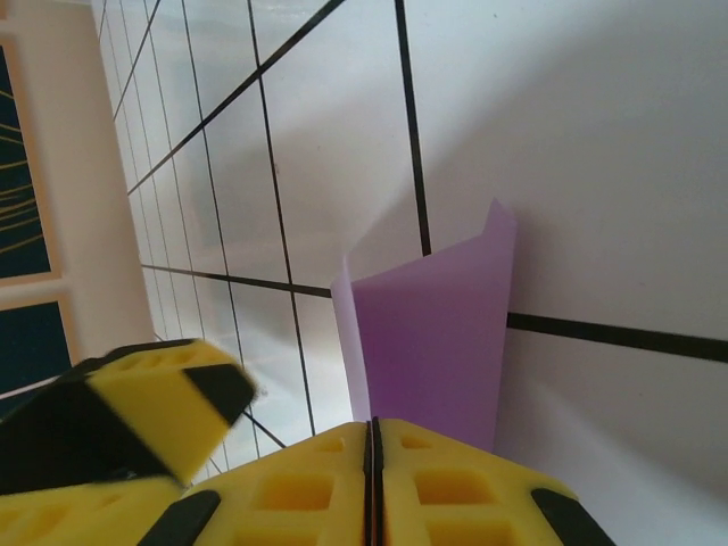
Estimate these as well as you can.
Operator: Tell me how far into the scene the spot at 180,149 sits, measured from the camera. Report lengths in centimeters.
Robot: 34.4 centimeters or so.
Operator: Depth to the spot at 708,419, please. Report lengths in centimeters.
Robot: The camera is 7.8 centimeters from the spot at 708,419.
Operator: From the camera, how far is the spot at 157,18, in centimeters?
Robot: Its depth is about 33.0 centimeters.
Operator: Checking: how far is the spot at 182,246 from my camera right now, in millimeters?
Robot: The camera is 396 millimeters from the spot at 182,246.
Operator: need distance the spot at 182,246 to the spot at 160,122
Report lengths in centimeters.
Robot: It comes to 10.7 centimeters.
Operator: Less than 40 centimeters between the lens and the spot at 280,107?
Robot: yes
